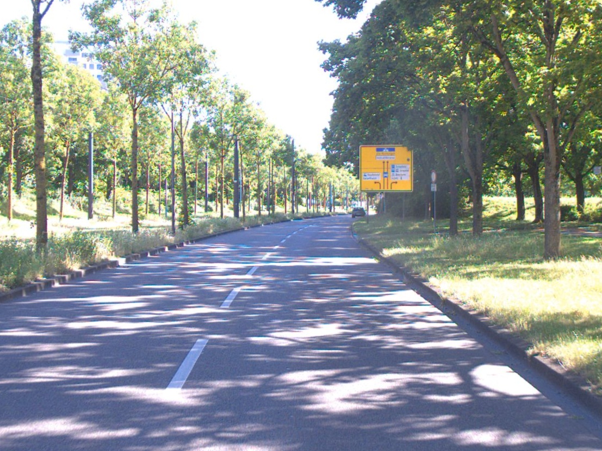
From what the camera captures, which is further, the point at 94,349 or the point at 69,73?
the point at 69,73

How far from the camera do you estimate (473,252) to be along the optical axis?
23377 millimetres

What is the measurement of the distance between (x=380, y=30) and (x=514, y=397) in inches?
552

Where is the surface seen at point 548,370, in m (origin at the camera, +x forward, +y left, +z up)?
(7.95, -2.23, -1.24)

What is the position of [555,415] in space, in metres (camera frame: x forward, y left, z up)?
(6.54, -1.88, -1.33)

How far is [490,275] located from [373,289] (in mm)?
2186

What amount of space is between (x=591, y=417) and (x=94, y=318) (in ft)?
22.8

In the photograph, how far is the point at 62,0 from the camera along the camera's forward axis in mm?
16930

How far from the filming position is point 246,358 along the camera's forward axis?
28.5 feet

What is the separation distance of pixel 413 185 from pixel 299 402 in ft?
170

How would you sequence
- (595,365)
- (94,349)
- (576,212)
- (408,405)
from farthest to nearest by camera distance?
(576,212), (94,349), (595,365), (408,405)

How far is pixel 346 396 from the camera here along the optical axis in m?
7.08

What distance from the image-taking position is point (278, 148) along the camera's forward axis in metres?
72.2

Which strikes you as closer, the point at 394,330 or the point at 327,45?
the point at 394,330

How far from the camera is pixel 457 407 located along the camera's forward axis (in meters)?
6.80

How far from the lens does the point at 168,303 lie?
43.5ft

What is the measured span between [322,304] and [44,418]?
7441 millimetres

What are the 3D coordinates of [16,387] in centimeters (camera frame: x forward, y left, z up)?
(727, 235, -127)

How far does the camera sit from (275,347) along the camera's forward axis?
934cm

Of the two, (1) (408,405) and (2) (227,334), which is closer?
(1) (408,405)

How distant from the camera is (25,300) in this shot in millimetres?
13420

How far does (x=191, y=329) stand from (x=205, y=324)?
0.39 m

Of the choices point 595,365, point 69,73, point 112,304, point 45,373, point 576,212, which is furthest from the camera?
point 576,212
